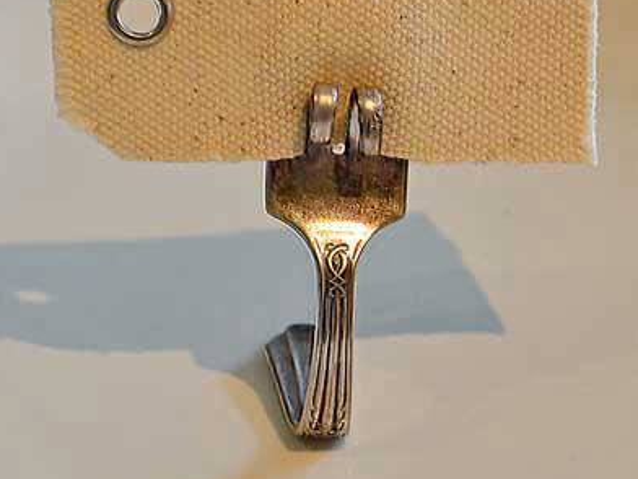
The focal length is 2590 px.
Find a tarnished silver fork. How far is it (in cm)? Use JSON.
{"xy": [334, 245], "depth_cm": 45.2}
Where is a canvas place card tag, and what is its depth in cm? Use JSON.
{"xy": [331, 4], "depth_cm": 43.2}
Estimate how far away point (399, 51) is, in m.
0.43
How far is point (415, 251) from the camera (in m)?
0.51
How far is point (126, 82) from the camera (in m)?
0.44
